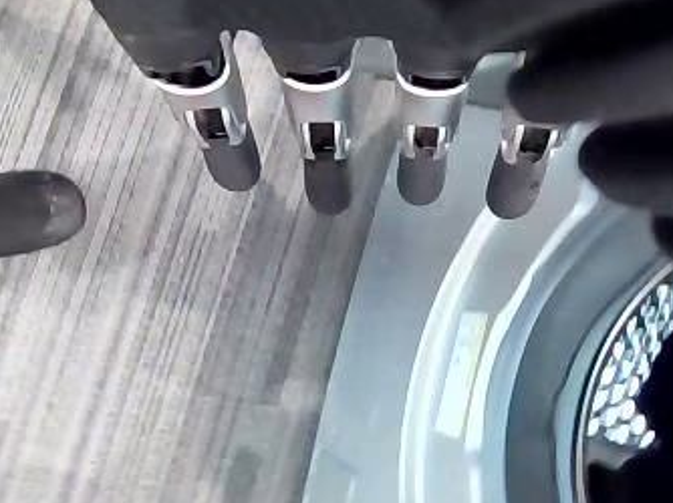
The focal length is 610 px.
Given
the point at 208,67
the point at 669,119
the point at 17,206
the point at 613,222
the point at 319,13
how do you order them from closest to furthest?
the point at 669,119 < the point at 319,13 < the point at 208,67 < the point at 613,222 < the point at 17,206

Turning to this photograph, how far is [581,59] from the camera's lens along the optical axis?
0.230 feet

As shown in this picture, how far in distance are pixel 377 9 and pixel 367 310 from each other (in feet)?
1.782

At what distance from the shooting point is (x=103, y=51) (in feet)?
1.908

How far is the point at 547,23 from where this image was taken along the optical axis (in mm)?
68

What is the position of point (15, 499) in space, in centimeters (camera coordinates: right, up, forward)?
(-27.4, -21.6, 58.0)

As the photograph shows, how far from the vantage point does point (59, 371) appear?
585 mm

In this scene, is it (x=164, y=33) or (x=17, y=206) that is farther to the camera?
(x=17, y=206)

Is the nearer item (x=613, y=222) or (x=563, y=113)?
(x=563, y=113)

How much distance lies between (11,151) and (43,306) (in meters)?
0.135

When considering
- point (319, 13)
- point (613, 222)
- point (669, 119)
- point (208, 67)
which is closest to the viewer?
point (669, 119)

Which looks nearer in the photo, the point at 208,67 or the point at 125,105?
the point at 208,67

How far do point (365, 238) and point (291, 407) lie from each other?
0.193m

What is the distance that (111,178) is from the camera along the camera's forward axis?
23.19 inches

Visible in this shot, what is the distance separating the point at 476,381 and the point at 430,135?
243 mm

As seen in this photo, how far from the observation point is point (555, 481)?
0.329 meters

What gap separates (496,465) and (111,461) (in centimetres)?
39.5

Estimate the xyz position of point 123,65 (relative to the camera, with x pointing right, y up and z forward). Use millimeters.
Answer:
(-187, 168, 586)

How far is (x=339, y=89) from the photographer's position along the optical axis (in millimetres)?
152

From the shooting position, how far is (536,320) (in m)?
0.344

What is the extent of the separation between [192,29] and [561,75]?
0.065 meters

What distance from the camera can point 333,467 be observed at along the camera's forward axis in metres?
0.589

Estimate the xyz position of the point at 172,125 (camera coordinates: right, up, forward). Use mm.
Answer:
(-149, 118, 600)
